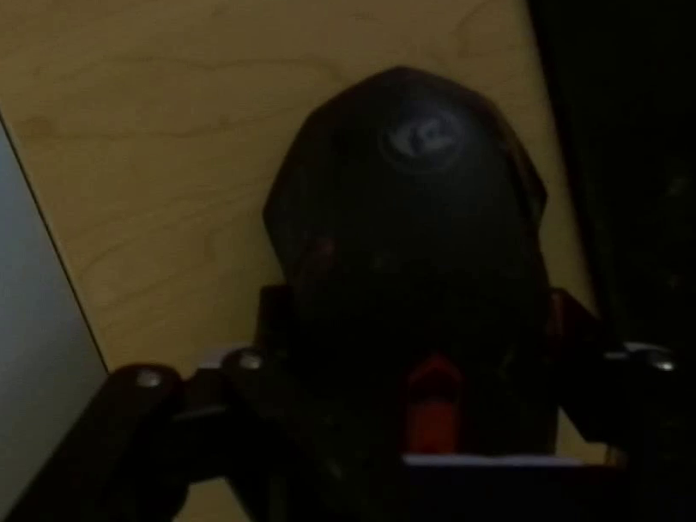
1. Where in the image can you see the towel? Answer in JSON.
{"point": null}
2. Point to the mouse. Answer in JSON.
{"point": [405, 191]}
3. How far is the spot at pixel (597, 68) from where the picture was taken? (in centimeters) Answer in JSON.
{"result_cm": 15.7}
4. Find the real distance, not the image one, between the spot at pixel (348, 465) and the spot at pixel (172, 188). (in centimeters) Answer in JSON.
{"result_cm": 9.5}
